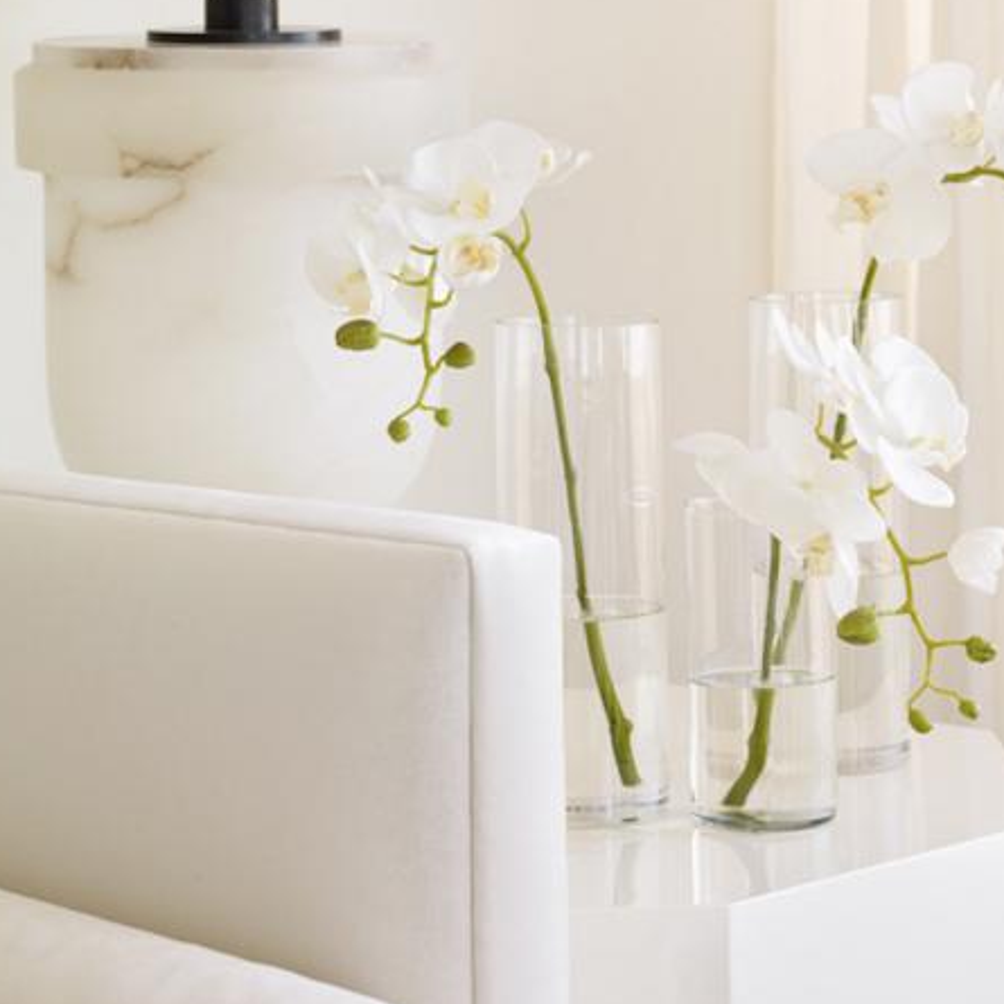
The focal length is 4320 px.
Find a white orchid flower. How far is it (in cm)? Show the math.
Location: (795, 497)
Endpoints: (698, 434), (858, 560)
Apparent size = sqrt((858 - 698)**2 + (560 - 434)**2) = 204 px
True size ~ 9.9 cm
Depth = focal length * true size / apparent size = 4320 * 9.9 / 204 = 209.6 cm
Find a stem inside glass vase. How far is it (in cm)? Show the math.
Location: (578, 529)
Endpoints: (524, 235), (628, 786)
Apparent size = sqrt((628 - 524)**2 + (786 - 235)**2) = 561 px
True size ~ 29.0 cm
Depth = focal length * true size / apparent size = 4320 * 29.0 / 561 = 223.3 cm
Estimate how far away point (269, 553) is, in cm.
192.0
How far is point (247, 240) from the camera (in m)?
2.29
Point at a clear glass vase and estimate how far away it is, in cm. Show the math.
Location: (601, 538)
Endpoints: (565, 316), (628, 817)
Apparent size = sqrt((628 - 565)**2 + (817 - 316)**2) = 505 px
True size ~ 26.2 cm
Depth = focal length * true size / apparent size = 4320 * 26.2 / 505 = 224.1 cm
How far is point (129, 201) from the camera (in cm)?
230.3
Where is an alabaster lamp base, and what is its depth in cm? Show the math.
Location: (219, 256)
Endpoints: (210, 48), (224, 486)
Apparent size = sqrt((224 - 210)**2 + (486 - 48)**2) = 438 px
True size ~ 23.3 cm
Depth = focal length * true size / apparent size = 4320 * 23.3 / 438 = 229.8 cm
